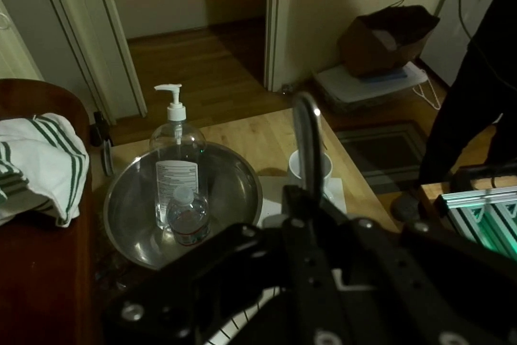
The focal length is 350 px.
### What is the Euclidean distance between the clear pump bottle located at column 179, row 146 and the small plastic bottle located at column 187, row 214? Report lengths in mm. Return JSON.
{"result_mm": 130}

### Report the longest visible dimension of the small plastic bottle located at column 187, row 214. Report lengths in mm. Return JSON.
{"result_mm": 93}

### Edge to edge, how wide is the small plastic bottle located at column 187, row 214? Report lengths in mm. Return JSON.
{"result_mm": 64}

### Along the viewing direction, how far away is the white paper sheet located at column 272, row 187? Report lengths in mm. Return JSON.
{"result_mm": 739}

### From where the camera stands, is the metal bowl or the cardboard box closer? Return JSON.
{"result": "metal bowl"}

